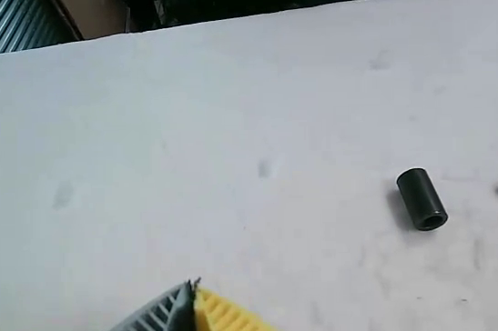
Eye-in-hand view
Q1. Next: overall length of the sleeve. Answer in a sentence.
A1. I'd put the sleeve at 3.8 cm.

